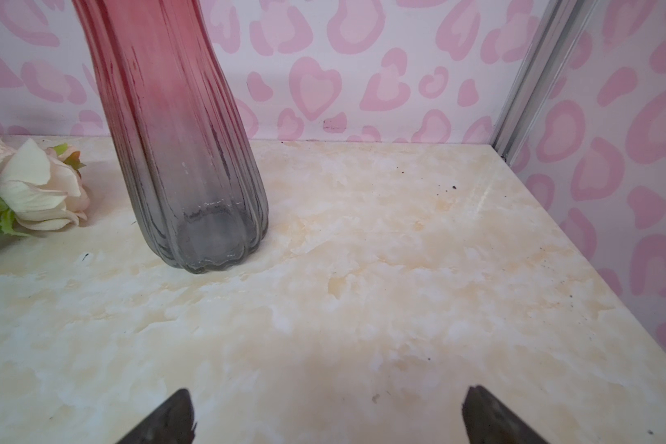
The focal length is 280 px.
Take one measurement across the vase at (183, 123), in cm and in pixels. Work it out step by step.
Actual size ≈ 7.6 cm
Edge pixels: (114, 144), (236, 108)
Apparent size = √((236 − 114)² + (144 − 108)²) = 127 px
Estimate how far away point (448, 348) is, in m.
0.198
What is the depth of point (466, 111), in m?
0.415
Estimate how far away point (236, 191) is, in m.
0.203
